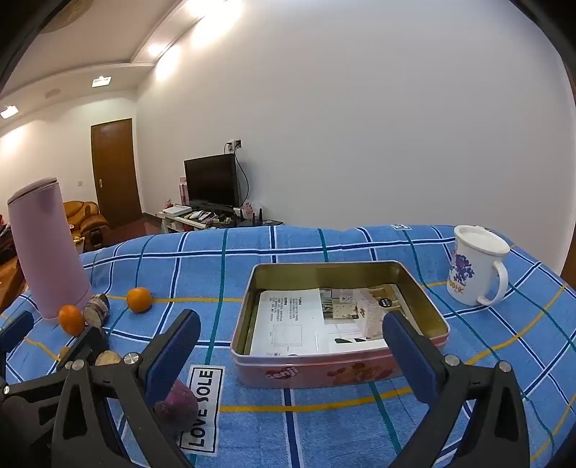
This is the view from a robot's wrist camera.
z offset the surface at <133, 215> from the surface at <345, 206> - 221 cm
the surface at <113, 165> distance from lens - 295 cm
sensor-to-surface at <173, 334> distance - 8 cm
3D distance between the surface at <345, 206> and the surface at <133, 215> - 415 cm
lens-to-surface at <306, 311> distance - 27 cm
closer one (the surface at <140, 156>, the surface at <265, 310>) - the surface at <265, 310>
